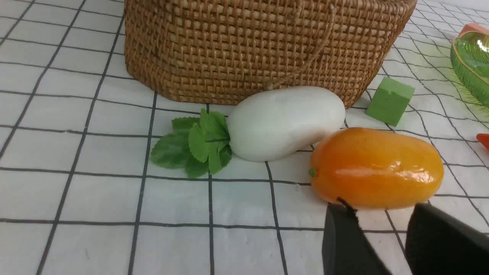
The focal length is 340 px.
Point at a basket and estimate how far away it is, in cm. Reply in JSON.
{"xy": [214, 50], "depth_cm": 30.1}
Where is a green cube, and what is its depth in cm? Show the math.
Pixel: (394, 93)
Edge pixels: (380, 120), (399, 82)
Apparent span = sqrt((399 - 380)**2 + (120 - 82)**2) = 42 px
Physical span ~ 4.7 cm
Depth = focal length * physical span / apparent span = 340 * 4.7 / 42 = 38.0 cm
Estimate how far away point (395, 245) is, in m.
0.264
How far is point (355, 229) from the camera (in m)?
0.095
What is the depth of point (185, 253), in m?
0.221
